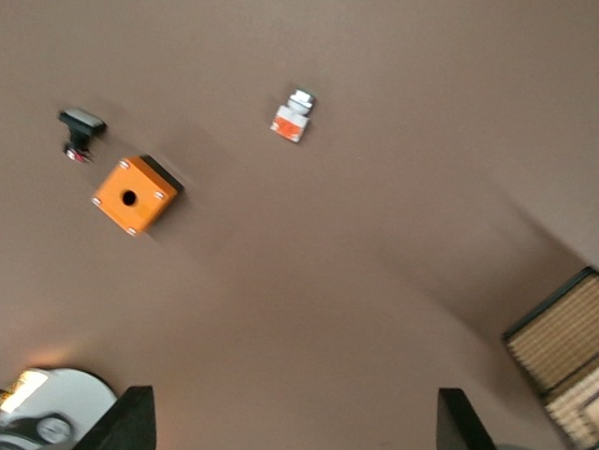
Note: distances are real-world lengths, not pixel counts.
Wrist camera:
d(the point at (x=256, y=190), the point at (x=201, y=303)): 192 mm
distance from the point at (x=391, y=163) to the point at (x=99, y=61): 413 mm
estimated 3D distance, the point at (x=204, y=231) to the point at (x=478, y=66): 428 mm
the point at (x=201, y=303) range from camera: 722 mm
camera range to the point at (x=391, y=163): 636 mm
